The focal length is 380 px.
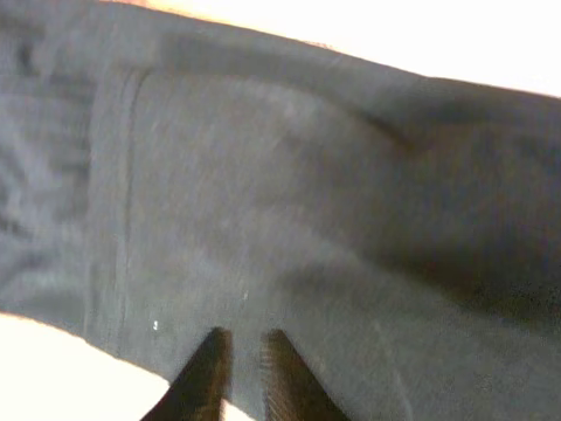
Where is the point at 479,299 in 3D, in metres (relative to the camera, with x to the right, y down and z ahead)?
(0.076, 0.034, 0.152)

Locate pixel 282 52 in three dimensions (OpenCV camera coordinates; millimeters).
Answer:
(0, -68, 162)

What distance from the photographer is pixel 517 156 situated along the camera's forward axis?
0.143 meters

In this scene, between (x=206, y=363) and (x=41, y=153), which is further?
(x=41, y=153)

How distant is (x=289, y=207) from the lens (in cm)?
15.8

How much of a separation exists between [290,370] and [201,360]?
17 millimetres

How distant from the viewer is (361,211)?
15.4 centimetres

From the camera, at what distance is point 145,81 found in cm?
16.7

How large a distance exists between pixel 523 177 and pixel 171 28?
16.0cm

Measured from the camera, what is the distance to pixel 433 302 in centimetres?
15.5

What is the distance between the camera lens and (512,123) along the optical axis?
0.144 metres

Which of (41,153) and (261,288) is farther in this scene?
(41,153)

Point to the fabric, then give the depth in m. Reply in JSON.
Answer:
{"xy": [319, 176], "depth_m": 0.157}

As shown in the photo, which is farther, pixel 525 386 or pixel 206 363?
pixel 525 386

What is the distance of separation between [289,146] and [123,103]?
8.1cm

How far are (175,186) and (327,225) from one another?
0.068 meters

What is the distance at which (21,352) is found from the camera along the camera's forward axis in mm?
255

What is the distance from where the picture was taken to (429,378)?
157mm
